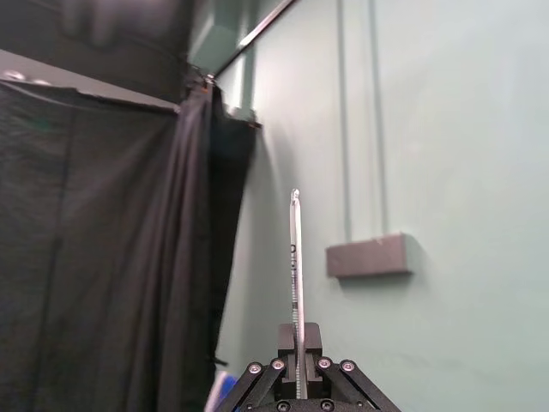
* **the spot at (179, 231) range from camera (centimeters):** 113.3
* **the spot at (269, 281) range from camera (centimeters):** 125.9
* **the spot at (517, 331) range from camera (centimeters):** 57.6
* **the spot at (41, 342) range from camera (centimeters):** 108.0
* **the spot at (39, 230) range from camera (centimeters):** 114.3
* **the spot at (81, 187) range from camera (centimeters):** 122.0
